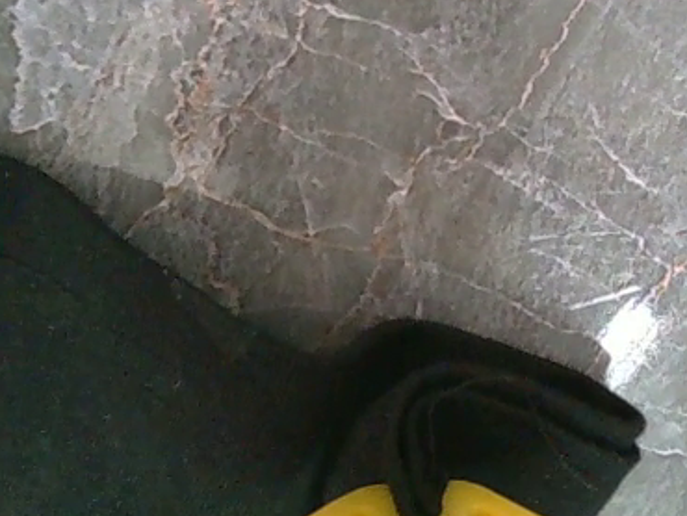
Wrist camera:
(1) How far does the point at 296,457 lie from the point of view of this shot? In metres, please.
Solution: The camera is 0.110 m from the point at 296,457.
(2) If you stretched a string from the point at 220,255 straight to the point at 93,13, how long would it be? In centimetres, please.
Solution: 3.6 cm
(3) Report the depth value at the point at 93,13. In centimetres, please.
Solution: The depth is 9.7 cm.
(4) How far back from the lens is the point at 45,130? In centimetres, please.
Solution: It's roughly 10.3 cm from the lens.
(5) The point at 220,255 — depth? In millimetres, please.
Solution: Looks like 107 mm.
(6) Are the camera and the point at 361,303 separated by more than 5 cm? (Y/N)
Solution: Y
